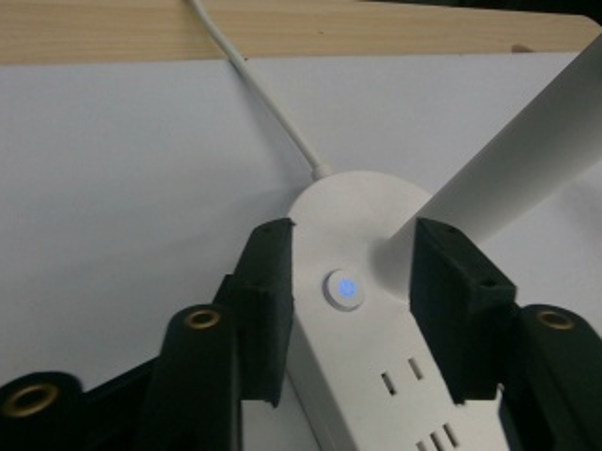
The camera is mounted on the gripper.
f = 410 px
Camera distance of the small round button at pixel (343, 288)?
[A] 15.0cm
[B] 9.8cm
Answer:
A
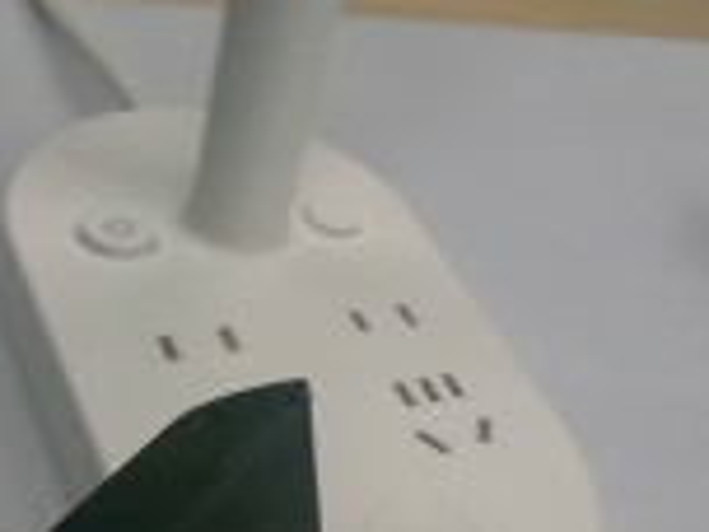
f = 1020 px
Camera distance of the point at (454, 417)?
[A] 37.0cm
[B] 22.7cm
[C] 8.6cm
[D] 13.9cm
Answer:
B
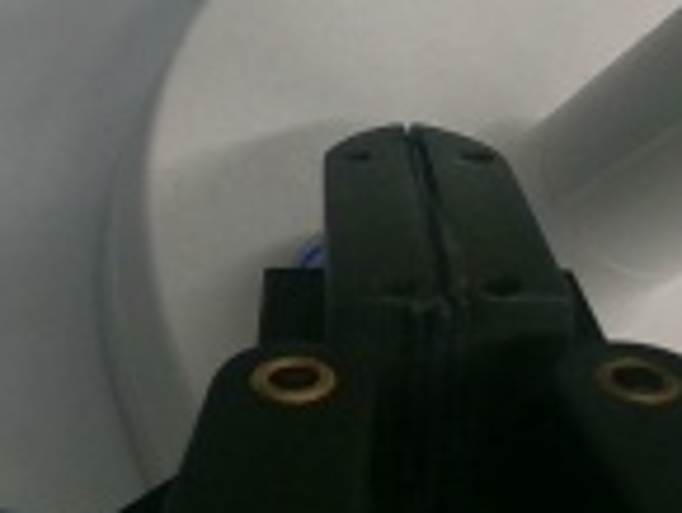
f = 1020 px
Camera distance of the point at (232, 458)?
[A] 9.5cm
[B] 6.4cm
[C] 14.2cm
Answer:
B
